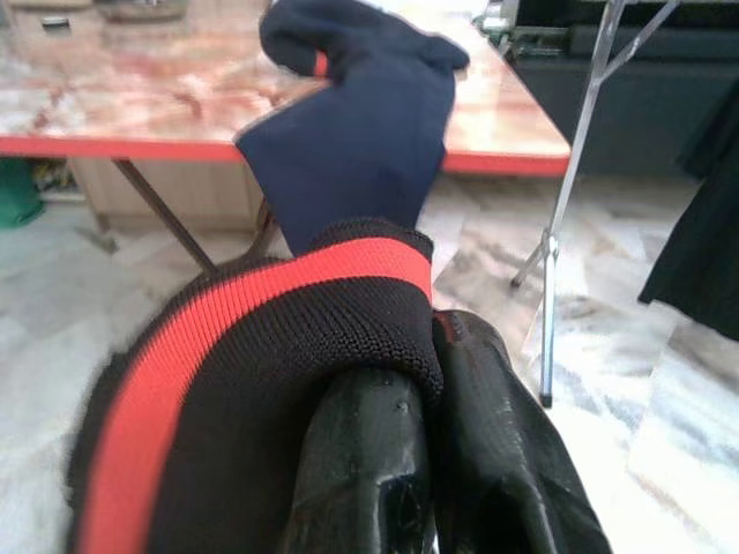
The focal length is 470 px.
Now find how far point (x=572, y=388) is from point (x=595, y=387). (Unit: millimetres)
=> 57 millimetres.
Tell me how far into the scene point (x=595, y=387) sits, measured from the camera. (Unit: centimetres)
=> 112.0 centimetres.
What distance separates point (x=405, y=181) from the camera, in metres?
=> 0.371 metres.
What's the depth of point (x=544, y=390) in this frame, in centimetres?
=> 106.5 centimetres.
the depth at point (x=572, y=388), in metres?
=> 1.115 metres.
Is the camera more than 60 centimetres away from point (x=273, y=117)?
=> No.
